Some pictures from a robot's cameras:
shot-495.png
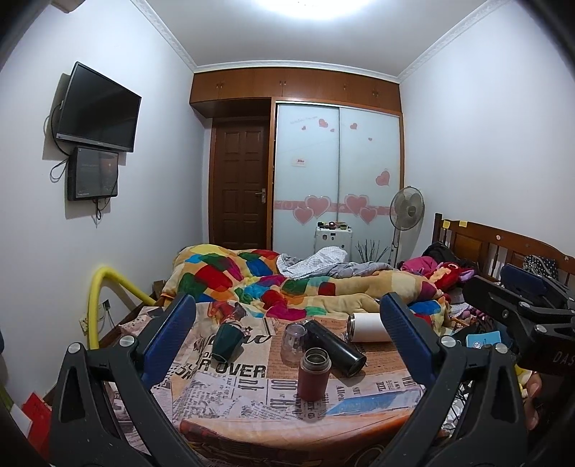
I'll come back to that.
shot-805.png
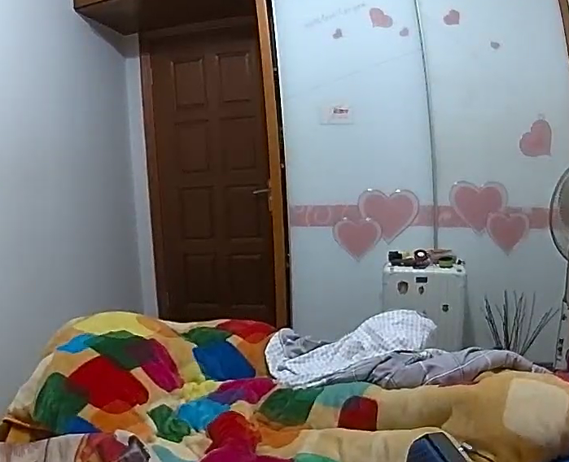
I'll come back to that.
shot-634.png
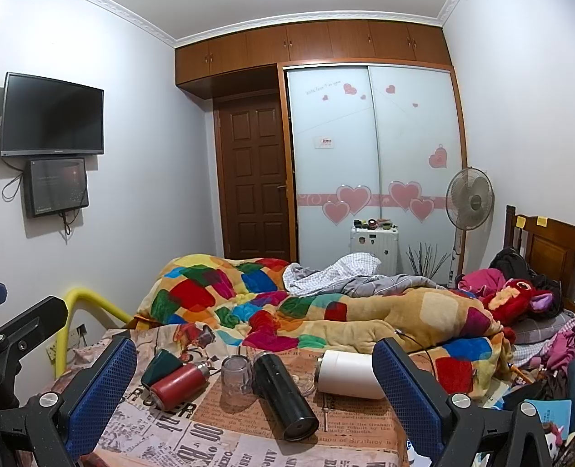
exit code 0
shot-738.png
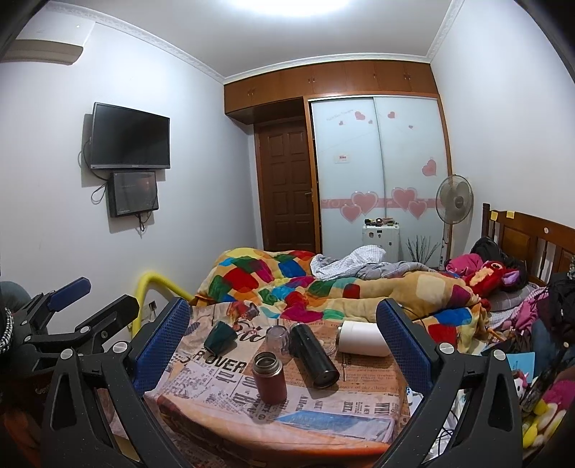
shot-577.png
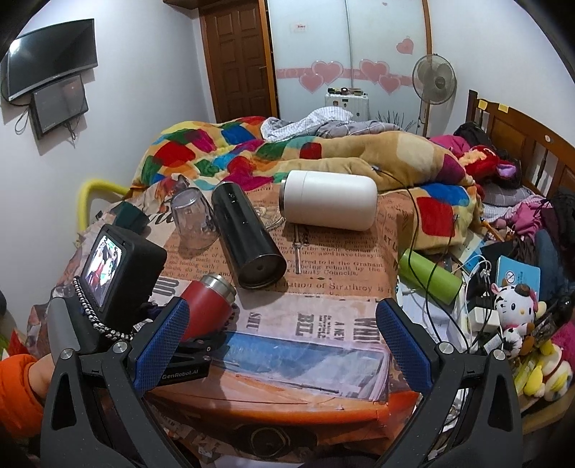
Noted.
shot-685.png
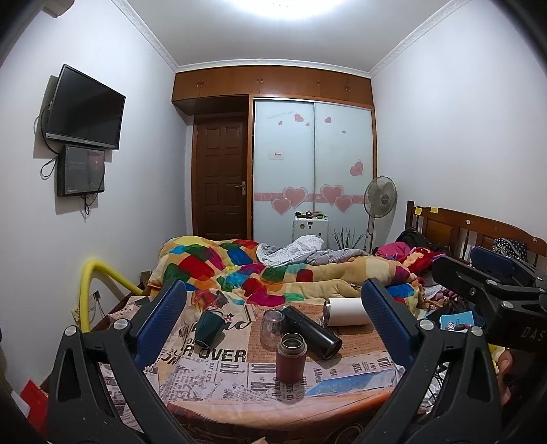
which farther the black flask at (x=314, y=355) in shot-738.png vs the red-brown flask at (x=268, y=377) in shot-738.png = the black flask
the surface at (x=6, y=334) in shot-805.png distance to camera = 1819 mm
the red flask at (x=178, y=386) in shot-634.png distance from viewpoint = 448 mm
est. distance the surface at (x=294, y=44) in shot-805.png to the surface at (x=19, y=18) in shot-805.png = 1307 mm
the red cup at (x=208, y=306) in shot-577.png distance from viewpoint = 216 mm
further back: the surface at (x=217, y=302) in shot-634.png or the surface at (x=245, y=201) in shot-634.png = the surface at (x=245, y=201) in shot-634.png
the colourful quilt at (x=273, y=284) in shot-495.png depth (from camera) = 1069 mm
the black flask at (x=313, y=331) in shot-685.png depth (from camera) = 457 mm
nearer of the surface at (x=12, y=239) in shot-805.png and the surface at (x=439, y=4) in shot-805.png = the surface at (x=12, y=239) in shot-805.png
